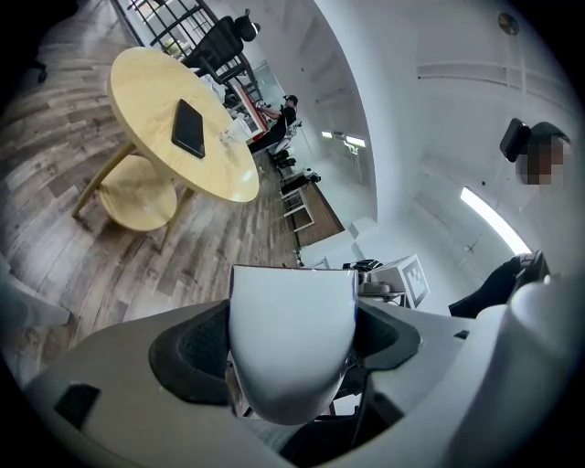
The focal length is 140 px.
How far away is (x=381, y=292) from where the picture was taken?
0.462 ft

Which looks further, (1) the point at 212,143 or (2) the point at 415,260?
(1) the point at 212,143

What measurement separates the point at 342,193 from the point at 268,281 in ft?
15.048

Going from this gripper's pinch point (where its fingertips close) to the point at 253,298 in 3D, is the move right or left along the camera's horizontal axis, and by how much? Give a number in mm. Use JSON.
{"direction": "left", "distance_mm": 27}

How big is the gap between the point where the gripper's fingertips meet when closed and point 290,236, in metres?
3.605

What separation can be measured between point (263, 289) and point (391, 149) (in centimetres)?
290.5

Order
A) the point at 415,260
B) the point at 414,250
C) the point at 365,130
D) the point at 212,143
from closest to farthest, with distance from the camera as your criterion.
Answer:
1. the point at 415,260
2. the point at 212,143
3. the point at 365,130
4. the point at 414,250

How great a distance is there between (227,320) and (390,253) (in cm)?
323.9

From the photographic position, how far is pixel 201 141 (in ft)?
0.753

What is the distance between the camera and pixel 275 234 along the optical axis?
2790 mm

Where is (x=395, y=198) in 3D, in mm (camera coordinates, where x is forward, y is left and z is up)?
(2600, -2225, 776)

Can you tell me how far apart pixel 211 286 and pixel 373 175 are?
2.918m

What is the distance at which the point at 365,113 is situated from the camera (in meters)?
1.494

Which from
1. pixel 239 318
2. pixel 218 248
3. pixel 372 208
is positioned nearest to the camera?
pixel 239 318

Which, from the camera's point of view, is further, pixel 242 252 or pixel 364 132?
pixel 364 132

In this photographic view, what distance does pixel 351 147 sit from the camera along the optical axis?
3635 millimetres

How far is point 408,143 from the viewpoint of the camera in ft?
5.867

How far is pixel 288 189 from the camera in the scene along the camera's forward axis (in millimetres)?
4244

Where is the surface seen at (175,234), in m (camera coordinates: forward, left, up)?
(0.757, 0.799, -0.004)

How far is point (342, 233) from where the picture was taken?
3.415 meters

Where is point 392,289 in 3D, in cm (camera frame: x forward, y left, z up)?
(14.0, -11.9, -6.7)

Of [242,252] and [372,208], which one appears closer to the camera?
[242,252]

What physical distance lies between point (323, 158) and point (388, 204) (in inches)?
125.50

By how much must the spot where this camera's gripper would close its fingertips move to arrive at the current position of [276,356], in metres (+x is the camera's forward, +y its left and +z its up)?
(-0.055, 0.017, -0.008)

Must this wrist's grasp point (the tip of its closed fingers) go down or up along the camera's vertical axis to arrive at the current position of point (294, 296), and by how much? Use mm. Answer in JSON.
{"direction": "up", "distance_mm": 25}

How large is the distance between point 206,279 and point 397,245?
10.905 feet

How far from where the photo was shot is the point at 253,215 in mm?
2162
